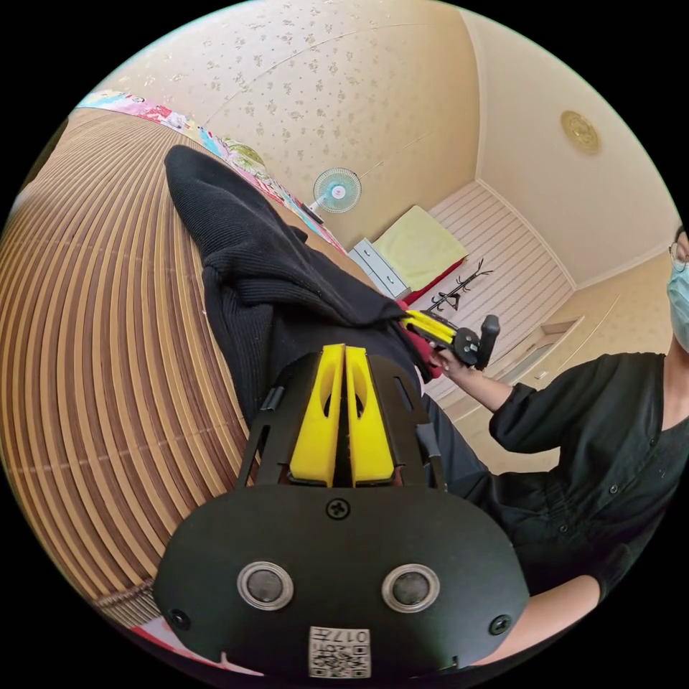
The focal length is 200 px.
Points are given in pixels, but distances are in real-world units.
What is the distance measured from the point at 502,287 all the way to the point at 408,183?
2294mm

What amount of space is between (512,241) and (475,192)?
1.22 m

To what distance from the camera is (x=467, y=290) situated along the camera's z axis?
2.99 metres

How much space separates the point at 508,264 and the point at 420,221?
175.5 cm

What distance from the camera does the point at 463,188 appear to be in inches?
110.60

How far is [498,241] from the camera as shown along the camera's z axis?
2725 mm

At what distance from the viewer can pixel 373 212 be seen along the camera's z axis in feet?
8.62

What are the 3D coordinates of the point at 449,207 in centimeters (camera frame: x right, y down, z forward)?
(191.7, -272.5, 297.5)

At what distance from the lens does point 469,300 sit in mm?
2998

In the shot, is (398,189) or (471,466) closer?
(471,466)

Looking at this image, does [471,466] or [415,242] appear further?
[415,242]

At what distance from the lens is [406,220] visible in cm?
290.8

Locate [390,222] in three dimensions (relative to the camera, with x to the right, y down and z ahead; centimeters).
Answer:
(71.0, -221.0, 300.3)

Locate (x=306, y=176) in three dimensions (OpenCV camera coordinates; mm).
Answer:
(-437, -1830, 1623)

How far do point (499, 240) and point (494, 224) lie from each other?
338 mm

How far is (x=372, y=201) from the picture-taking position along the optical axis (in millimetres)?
2412

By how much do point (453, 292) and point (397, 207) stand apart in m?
1.66

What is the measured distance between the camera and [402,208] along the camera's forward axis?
2815 millimetres

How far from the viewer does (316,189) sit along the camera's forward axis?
5.210 ft

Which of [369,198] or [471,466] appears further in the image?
[369,198]

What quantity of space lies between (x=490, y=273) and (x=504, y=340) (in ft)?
3.85
